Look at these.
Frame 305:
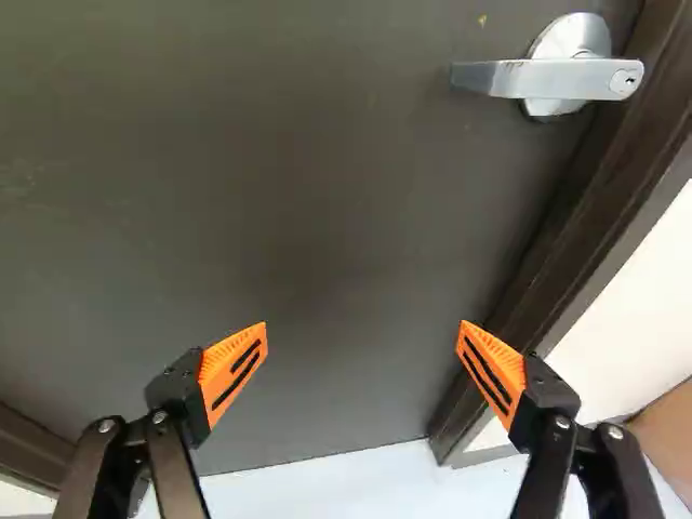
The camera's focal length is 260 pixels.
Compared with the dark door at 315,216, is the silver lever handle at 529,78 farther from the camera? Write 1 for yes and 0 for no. 0
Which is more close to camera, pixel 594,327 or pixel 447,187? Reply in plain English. The closer one is pixel 447,187.
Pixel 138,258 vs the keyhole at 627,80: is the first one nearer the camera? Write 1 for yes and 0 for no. 0
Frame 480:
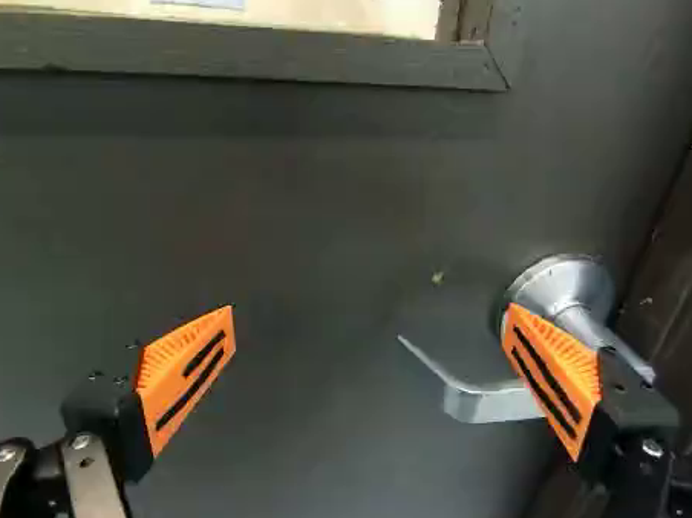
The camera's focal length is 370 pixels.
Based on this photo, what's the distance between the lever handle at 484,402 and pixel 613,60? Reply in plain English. approx 19.3 centimetres
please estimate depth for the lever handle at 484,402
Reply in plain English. The camera is 19.0 centimetres from the lever handle at 484,402.
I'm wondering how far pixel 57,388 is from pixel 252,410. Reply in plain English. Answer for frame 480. Looks like 11.2 centimetres.
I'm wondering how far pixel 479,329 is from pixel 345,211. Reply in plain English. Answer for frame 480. Approximately 13.6 centimetres.
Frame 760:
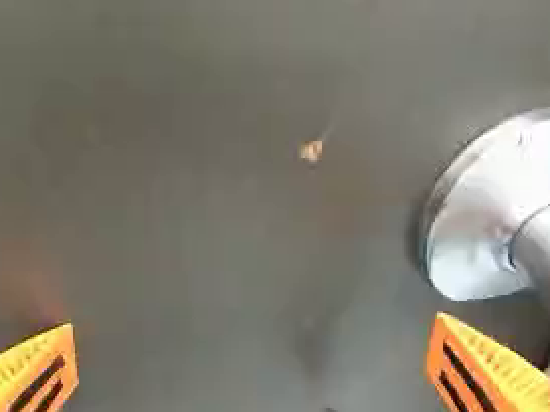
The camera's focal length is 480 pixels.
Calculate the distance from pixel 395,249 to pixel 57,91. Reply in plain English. They're about 13.6 centimetres apart.
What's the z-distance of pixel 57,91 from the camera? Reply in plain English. Roughly 12.9 centimetres.
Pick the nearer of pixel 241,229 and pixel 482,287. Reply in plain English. Looks like pixel 241,229.
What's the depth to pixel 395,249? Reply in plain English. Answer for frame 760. The depth is 19.7 centimetres.
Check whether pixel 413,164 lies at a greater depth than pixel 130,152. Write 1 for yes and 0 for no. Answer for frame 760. 1
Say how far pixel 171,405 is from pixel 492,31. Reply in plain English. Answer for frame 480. 20.6 centimetres or so.
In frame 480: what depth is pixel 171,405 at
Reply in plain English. About 14.1 centimetres from the camera.
